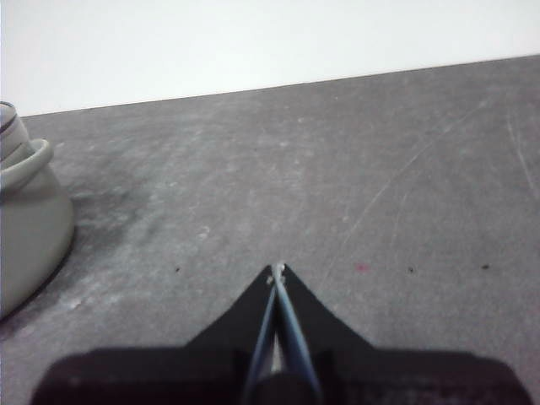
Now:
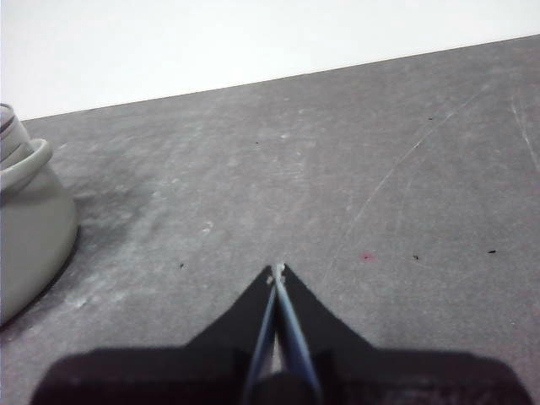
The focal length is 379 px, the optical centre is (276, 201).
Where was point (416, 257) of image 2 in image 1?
[410, 270]
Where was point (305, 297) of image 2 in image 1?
on the gripper
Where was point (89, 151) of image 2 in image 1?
[87, 151]
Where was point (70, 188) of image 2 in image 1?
[67, 188]
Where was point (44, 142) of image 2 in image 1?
[45, 142]
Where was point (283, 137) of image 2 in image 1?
[282, 144]
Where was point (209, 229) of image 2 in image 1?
[206, 234]
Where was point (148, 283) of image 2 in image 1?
[144, 287]
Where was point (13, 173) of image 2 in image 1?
[13, 172]
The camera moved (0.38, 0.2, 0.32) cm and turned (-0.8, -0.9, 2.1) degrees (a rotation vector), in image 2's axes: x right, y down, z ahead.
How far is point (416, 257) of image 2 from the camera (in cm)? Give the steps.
Match in image 1: (410, 270)
Lens distortion: small
Without the rotation = (410, 270) rotated by (0.8, 0.9, -2.1) degrees = (419, 260)
Shift in x = 419 − 416 = 3 px, too small to triangulate
Depth by eye ≈ 28.7 cm
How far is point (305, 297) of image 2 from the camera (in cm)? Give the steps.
Match in image 1: it moves with the camera, so can't triangulate
Depth by eye ≈ 10.2 cm
